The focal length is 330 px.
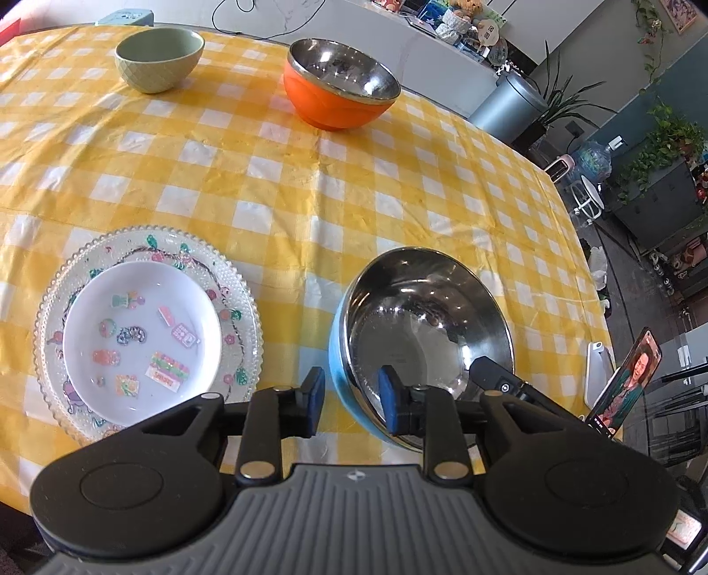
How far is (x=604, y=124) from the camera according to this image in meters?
1.63

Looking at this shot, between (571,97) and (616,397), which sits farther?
(571,97)

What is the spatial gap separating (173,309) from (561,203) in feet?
2.36

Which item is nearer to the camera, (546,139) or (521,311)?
(521,311)

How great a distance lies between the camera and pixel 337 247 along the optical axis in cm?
27.6

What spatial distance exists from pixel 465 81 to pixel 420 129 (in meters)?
1.33

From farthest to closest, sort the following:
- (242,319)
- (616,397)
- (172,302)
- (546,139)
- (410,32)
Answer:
(546,139) > (410,32) > (616,397) > (242,319) > (172,302)

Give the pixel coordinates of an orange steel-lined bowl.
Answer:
(336, 84)

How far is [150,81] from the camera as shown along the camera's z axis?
228 mm

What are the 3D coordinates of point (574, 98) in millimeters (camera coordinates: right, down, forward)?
(1266, -1137, 1333)

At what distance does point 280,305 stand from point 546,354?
317mm

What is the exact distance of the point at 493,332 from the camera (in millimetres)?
214

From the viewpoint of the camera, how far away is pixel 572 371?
364 millimetres

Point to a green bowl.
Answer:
[156, 56]

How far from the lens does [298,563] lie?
0.04 meters

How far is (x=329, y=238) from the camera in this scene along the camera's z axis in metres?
0.28

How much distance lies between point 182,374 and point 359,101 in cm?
27.5

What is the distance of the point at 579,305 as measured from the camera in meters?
0.44

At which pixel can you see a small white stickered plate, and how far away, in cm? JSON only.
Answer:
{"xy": [142, 341], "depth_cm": 16.5}

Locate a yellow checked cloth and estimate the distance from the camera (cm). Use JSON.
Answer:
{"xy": [310, 177], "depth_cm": 29.5}

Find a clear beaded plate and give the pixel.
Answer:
[239, 282]

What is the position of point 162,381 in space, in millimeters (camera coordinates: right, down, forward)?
(-110, 49, 161)
